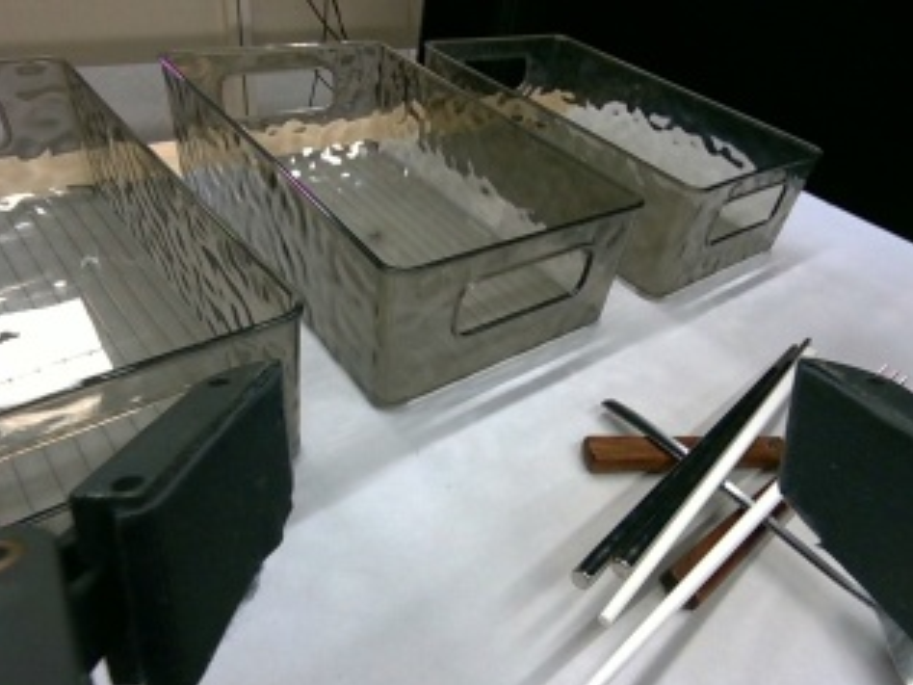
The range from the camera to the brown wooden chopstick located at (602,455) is 0.27 metres.
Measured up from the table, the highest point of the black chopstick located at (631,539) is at 0.02 metres.
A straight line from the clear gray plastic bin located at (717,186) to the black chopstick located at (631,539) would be 0.22 metres long.
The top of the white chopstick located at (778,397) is 0.02 metres above the table.
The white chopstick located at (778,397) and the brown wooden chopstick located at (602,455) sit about 0.11 metres from each other.
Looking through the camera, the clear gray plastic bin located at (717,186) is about 0.35 metres away.
